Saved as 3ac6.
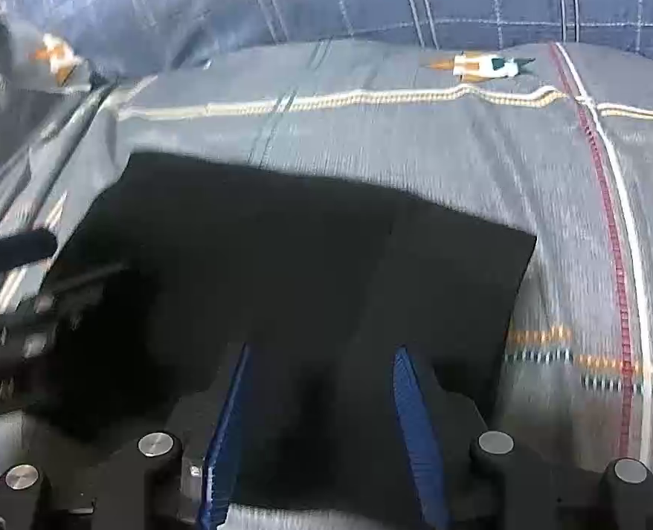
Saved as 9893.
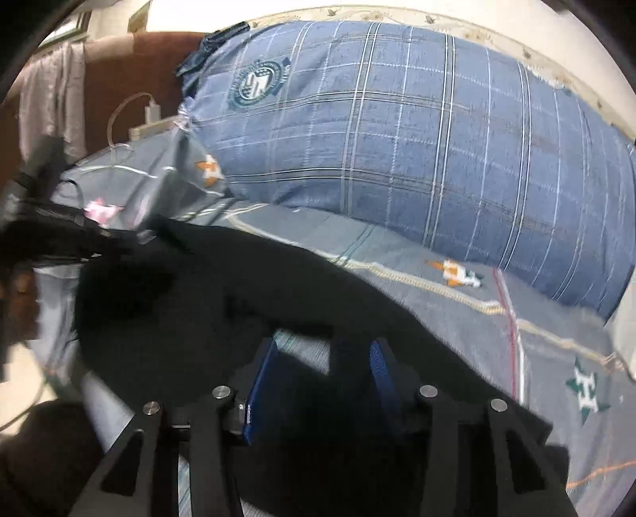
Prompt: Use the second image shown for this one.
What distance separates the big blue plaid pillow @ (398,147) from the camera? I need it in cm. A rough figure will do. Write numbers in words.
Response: Thirty-six centimetres.

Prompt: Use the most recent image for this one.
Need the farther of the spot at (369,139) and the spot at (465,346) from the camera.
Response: The spot at (369,139).

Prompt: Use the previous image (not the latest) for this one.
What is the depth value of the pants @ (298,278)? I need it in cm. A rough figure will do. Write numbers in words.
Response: Eighteen centimetres.

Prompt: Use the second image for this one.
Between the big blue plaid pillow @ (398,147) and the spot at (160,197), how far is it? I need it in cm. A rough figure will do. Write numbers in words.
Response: Forty-three centimetres.

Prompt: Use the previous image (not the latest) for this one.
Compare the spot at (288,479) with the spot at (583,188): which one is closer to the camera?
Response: The spot at (288,479).

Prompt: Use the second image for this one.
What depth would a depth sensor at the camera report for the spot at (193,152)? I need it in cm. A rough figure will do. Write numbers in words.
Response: Forty-four centimetres.

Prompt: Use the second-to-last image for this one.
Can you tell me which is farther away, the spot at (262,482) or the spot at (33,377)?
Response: The spot at (262,482).

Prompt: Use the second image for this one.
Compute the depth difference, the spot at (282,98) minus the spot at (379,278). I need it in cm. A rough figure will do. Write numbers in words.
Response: Ten centimetres.

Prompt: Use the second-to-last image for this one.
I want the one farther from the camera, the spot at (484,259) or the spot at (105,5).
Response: The spot at (105,5).

